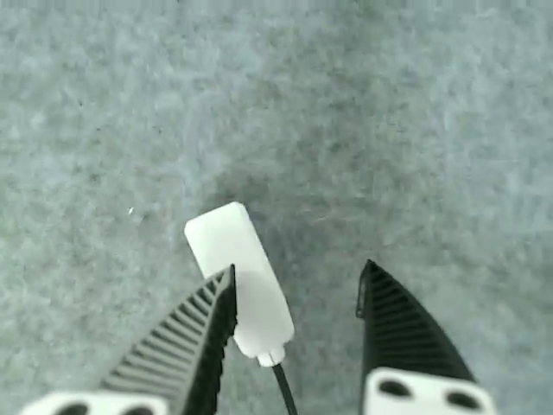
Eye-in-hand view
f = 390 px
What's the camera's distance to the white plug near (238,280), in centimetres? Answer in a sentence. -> The white plug near (238,280) has a depth from the camera of 11.9cm.
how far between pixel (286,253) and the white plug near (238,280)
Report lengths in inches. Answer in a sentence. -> A string stretched from pixel (286,253) to the white plug near (238,280) would measure 1.2in.
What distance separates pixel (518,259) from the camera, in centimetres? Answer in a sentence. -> Pixel (518,259) lies at roughly 16.1cm from the camera.
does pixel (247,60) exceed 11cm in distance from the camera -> yes
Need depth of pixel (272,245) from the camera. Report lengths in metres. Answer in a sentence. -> In camera coordinates, pixel (272,245) has a depth of 0.145m.
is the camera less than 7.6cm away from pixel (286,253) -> no
